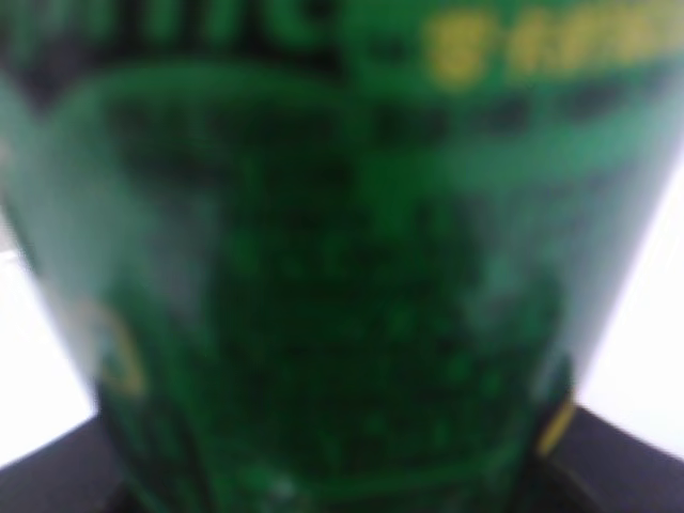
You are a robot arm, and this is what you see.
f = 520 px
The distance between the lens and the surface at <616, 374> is 16.0 cm.
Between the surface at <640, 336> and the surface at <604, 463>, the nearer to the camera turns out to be the surface at <604, 463>.
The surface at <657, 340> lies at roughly 17.0 cm from the camera.
